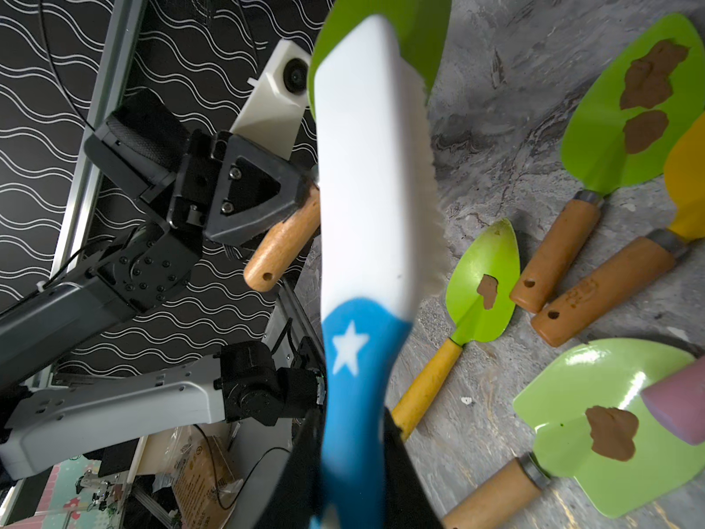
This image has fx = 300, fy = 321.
How far away does pixel (x=256, y=229) sit from the point where this was shot?
~17.2 cm
What's the z-distance of pixel (x=471, y=290) from the camera?
~28.3 cm
I want to know how far pixel (x=375, y=161) is from the camera.
~7.4 cm
Out of pixel (x=390, y=46) and pixel (x=239, y=438), which is closer in?
pixel (x=390, y=46)
How much is the distance from pixel (x=239, y=438) to pixel (x=256, y=229)?
~65.2 cm
camera distance: pixel (x=601, y=235) less than pixel (x=390, y=143)? Yes or no?
no
How far would I have to move to get from pixel (x=471, y=290) to pixel (x=390, y=143) in a straight line?
~24.1 cm
Pixel (x=375, y=161) is how far from pixel (x=390, y=46)?
~2.9 cm
